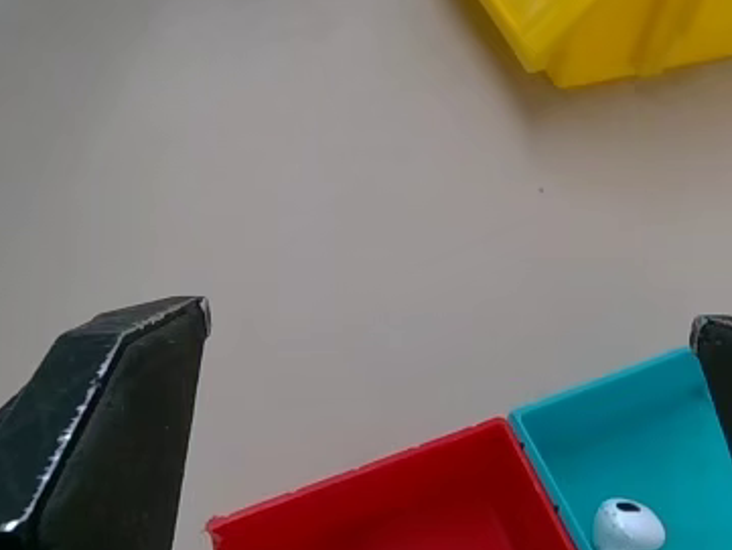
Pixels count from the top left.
In camera coordinates, the earbuds located at (x=633, y=532) has a depth of 184 millimetres.
From the viewpoint of this photo, point (x=603, y=463) is 207 millimetres away.
Comparing point (x=240, y=11) with point (x=536, y=486), the nearer to the camera is point (x=536, y=486).
